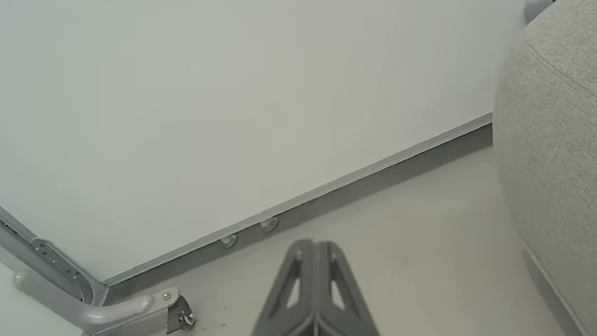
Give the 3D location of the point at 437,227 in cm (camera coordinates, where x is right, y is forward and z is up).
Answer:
(22.9, 69.7, -9.9)

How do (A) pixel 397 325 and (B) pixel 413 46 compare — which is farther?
(B) pixel 413 46

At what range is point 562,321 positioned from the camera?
1.613 feet

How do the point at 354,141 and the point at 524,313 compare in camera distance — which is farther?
the point at 354,141

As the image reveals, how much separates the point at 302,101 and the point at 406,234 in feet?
0.93

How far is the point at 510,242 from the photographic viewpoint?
1.996 feet

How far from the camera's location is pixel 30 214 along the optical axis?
0.81 metres

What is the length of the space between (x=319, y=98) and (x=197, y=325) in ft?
1.57

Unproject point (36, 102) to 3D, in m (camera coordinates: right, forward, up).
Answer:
(-0.420, 0.695, 0.104)

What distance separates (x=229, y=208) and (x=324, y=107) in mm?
273

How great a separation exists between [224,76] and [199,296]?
445mm

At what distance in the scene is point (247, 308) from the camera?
2.504ft

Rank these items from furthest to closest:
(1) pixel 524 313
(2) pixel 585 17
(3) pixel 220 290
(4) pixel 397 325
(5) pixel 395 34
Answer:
(3) pixel 220 290, (5) pixel 395 34, (4) pixel 397 325, (1) pixel 524 313, (2) pixel 585 17

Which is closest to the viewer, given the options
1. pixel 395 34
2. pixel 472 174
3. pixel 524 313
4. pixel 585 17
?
pixel 585 17

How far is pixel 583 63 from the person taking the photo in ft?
1.02

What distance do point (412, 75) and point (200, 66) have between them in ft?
1.08

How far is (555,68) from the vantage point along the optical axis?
33.5 cm

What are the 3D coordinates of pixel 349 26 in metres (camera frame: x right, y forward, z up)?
(0.075, 0.651, 0.205)

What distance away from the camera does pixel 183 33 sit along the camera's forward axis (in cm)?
64.9

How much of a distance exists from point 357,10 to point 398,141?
9.16 inches

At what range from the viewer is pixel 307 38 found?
0.66 metres

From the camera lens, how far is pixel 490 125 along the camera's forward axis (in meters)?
0.82
